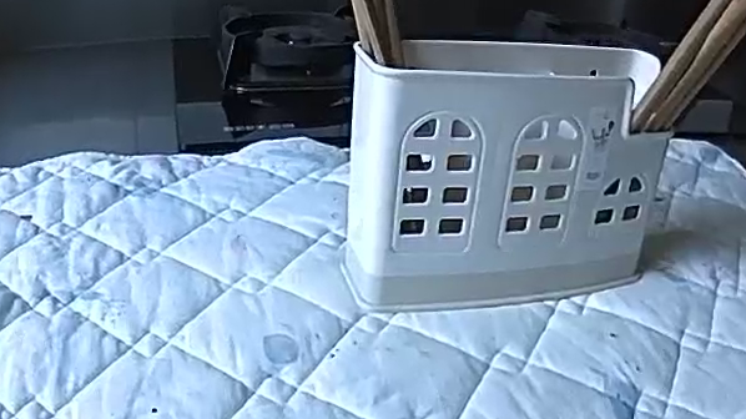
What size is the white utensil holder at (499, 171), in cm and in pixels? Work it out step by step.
Actual size: about 15.7 cm
Opposite edges: (506, 43), (506, 302)
Apparent size = 302 - 43 = 259 px
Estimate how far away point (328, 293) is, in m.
0.455
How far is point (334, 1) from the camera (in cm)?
109.3
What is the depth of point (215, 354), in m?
0.394
